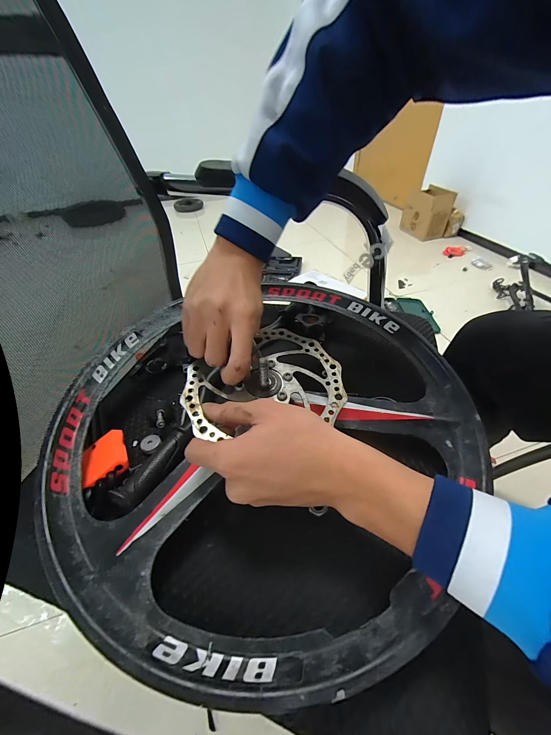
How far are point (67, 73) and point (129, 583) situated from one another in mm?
525

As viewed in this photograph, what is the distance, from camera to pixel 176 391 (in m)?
0.373

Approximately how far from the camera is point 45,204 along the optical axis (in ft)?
1.424

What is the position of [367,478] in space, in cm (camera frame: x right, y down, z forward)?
(5.7, 6.9, 17.2)

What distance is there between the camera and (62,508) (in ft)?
0.749

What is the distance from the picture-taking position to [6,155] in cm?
36.7

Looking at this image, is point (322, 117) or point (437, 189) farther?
point (437, 189)

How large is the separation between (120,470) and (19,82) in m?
0.433

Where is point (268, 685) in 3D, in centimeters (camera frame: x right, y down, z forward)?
(-0.4, 18.3, 16.0)

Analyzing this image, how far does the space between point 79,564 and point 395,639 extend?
0.222 metres

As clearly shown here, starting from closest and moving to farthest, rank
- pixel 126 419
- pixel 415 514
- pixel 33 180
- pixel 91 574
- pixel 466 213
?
pixel 415 514 < pixel 91 574 < pixel 126 419 < pixel 33 180 < pixel 466 213

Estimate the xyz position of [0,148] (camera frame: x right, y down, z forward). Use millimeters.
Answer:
(-355, -283, 359)

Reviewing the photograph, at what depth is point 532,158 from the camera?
1.175 metres

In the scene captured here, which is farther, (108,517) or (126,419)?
(126,419)

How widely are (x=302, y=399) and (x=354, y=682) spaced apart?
18.1cm

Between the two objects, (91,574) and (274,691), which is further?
(91,574)

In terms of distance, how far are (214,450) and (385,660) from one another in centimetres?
16.1

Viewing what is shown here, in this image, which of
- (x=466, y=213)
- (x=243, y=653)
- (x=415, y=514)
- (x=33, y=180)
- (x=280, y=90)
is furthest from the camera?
(x=466, y=213)

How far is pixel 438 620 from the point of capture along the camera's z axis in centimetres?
17.5

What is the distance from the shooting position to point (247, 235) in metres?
0.263

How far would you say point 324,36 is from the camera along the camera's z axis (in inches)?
8.27

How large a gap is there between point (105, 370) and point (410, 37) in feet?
1.340

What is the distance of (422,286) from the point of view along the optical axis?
1.390 m
